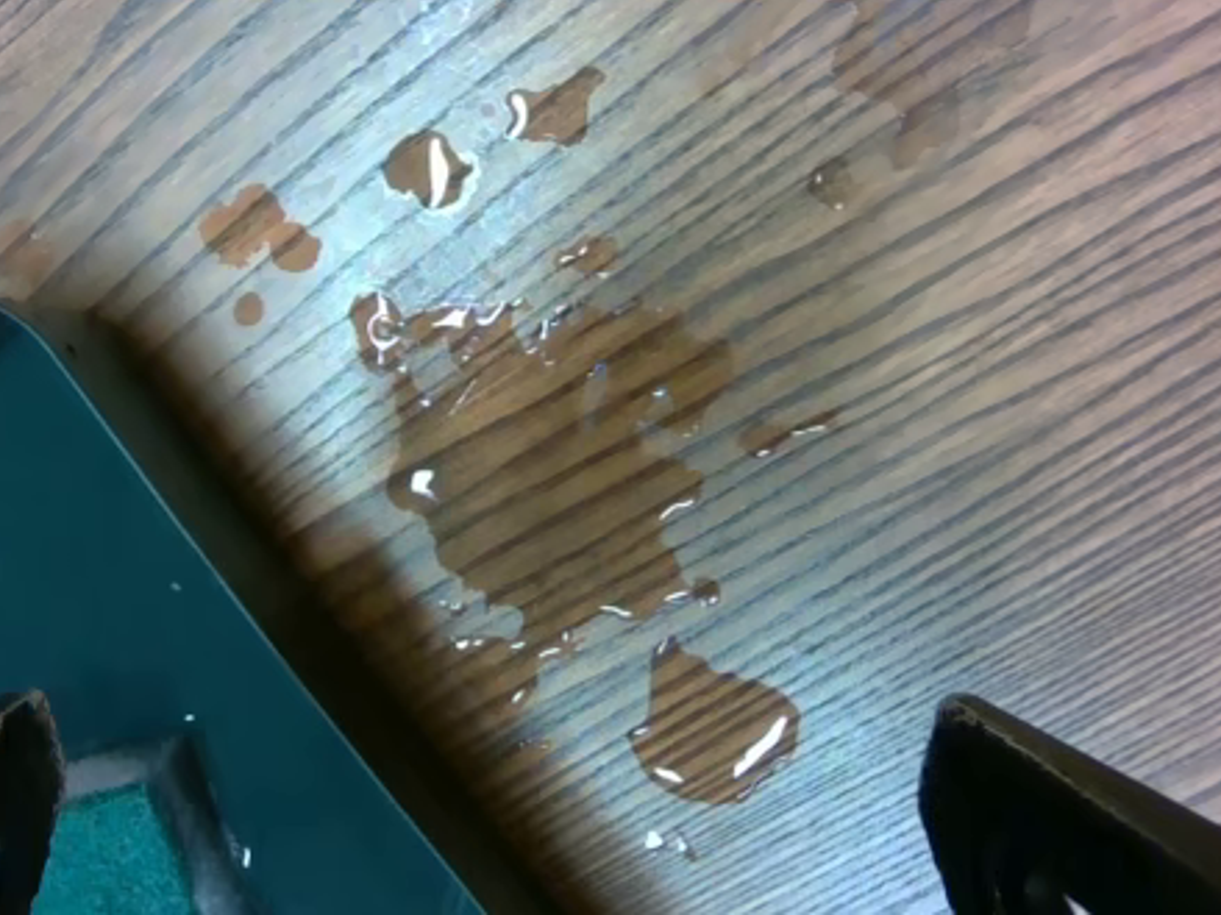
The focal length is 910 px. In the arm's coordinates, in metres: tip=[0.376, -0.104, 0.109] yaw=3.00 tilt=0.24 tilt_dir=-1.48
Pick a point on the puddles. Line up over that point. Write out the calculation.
Puddles: at (552, 474)
Spot straight below the gripper: (516, 467)
Error right in the image ≈ 0.007 m
Error up in the image ≈ -0.002 m
Image right, in the arm's axes = (cos(yaw), sin(yaw)) = (cos(3.00), sin(3.00)) = (-0.990, 0.141)
Image up, in the arm's axes = (-sin(yaw), cos(yaw)) = (-0.141, -0.990)
Move = error right × image right + error up × image up = 0.007 × (-0.990, 0.141) + (-0.002) × (-0.141, -0.990) = (-0.007, 0.003) m
Goal = tip + move = (0.376, -0.104) + (-0.007, 0.003) = (0.369, -0.101) m
Distance to move = √((-0.007)² + 0.003²) = 0.008 m
Lined up before the move (within 0.02 m)? 0.008 < 0.02, so yes
